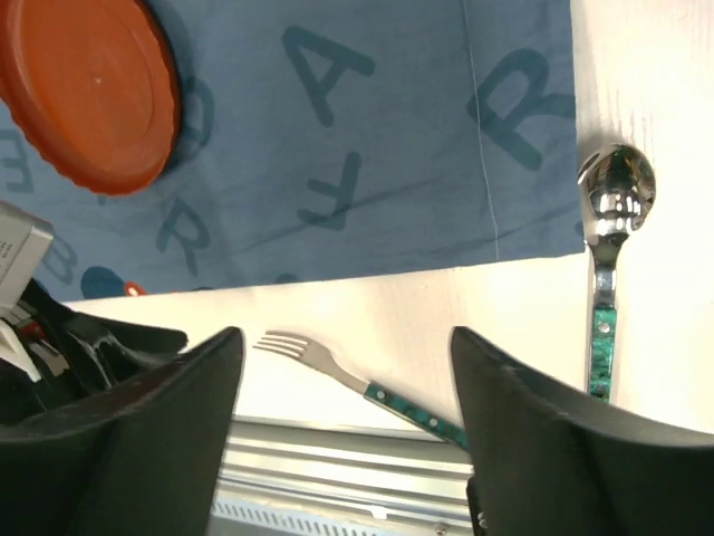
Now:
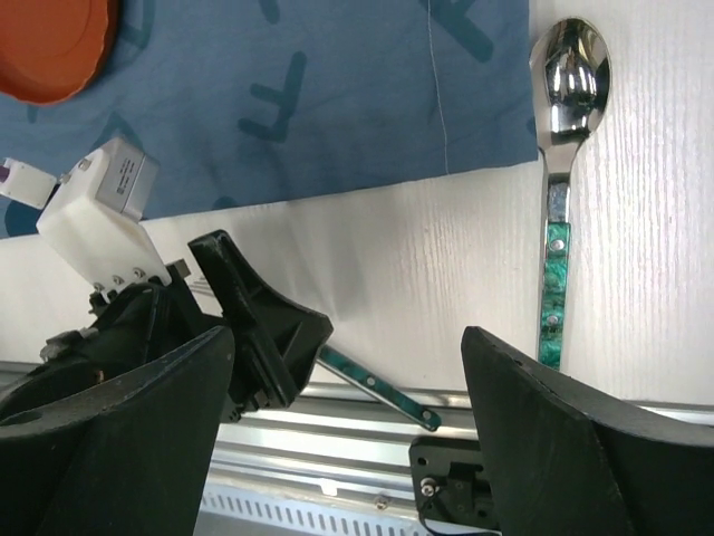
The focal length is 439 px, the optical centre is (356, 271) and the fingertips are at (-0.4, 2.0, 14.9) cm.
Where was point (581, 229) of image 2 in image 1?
[627, 316]
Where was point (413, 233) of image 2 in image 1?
[467, 310]
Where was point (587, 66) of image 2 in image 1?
[633, 183]
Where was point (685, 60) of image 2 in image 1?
out of view
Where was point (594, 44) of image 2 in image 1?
[640, 167]
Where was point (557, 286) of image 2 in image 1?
[604, 360]
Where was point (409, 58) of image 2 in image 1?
[461, 163]
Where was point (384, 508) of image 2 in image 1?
[444, 534]
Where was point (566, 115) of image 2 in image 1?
[612, 220]
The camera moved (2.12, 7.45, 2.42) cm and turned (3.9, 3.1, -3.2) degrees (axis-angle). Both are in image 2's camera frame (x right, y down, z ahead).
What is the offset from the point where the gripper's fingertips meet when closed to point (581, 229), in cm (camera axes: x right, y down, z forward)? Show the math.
In image 1: (627, 316)
Lens distortion: small
Without the rotation = (627, 316) rotated by (-3.9, -3.1, 3.2) degrees = (594, 359)
Disparity in y = 359 − 229 = 130 px
Pixels from centre = 359 − 271 = 88 px
Depth = (focal length × move down − pixels from centre × move ahead) ÷ disparity = (439 × 7.45 − 88 × 2.42) ÷ 130 = (3270.55 − 212.96) ÷ 130 = 3057.59 ÷ 130 = 23.5 cm
Right of the camera ≈ 12.2 cm
Down from the camera ≈ -2.3 cm
Offset = (right, down, depth) − fingertips = (12.2, -2.3, 23.5) − (-0.4, 2.0, 14.9) = (12.6, -4.3, 8.6) cm
Is that point where the fingertips would close? no
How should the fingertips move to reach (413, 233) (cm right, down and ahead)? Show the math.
In image 1: (467, 310)
Lens distortion: small
Without the rotation = (467, 310) rotated by (-3.9, -3.1, 3.2) degrees = (440, 345)
Disparity in y = 345 − 233 = 112 px
Pixels from centre = 345 − 271 = 74 px
Depth = (focal length × move down − pixels from centre × move ahead) ÷ disparity = (439 × 7.45 − 74 × 2.42) ÷ 112 = (3270.55 − 179.08) ÷ 112 = 3091.47 ÷ 112 = 27.6 cm
Right of the camera = (x − centre x) × depth ÷ focal length = (413 − 356) × 27.6 ÷ 439 = 3.6 cm
Down from the camera = (y − centre y) × depth ÷ focal length = (233 − 271) × 27.6 ÷ 439 = -2.4 cm
Offset = (right, down, depth) − fingertips = (3.6, -2.4, 27.6) − (-0.4, 2.0, 14.9) = (4.0, -4.4, 12.7) cm
Is that point where the fingertips would close? no
